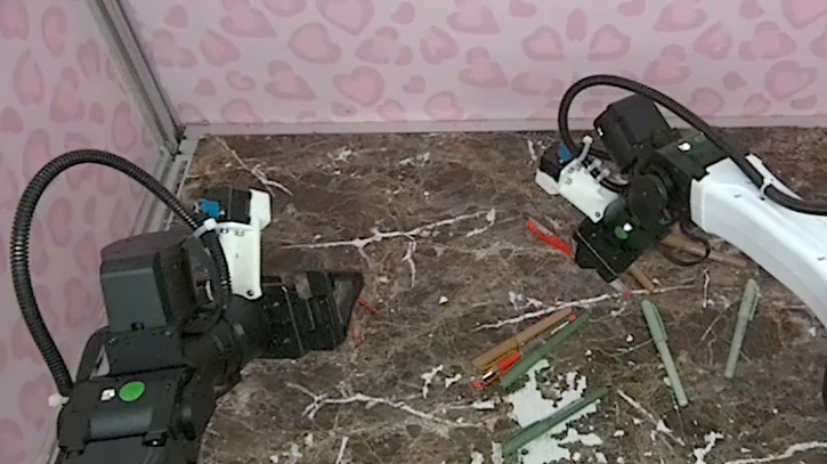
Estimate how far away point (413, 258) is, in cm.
109.2
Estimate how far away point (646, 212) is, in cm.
82.5
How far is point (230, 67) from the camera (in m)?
1.190
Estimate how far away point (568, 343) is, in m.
1.008
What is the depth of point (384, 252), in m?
1.096
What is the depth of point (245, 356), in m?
0.672
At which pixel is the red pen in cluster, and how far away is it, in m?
(487, 379), 0.970 m
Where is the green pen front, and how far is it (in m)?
(598, 395), 0.960 m
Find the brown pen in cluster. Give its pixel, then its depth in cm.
(566, 316), 102.6 cm
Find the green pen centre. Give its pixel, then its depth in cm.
(653, 314), 102.2 cm
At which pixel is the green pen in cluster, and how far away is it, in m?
(543, 349), 0.995 m
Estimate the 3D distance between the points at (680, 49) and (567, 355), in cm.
45.7
